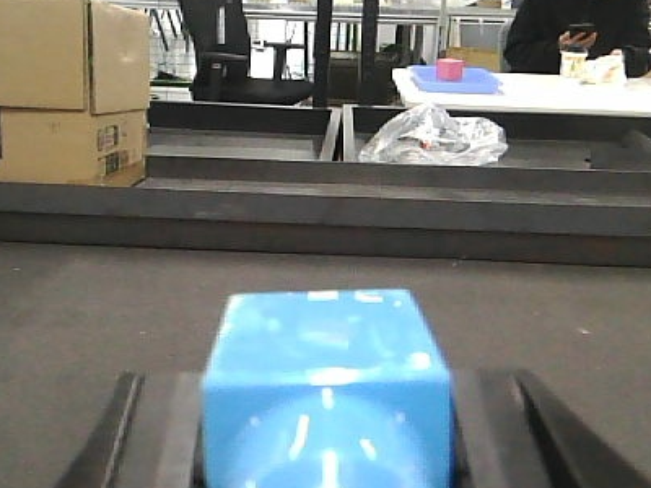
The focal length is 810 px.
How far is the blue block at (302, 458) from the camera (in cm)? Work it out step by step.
True span ≈ 2.8 cm
Edge pixels: (204, 460), (451, 456)
Apparent span = sqrt((451 - 204)^2 + (460 - 456)^2) = 247 px
Distance = focal length * true span / apparent span = 810 * 2.8 / 247 = 9.2 cm
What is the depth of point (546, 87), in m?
2.210
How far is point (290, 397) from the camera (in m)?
0.092
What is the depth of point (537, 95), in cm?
210.6
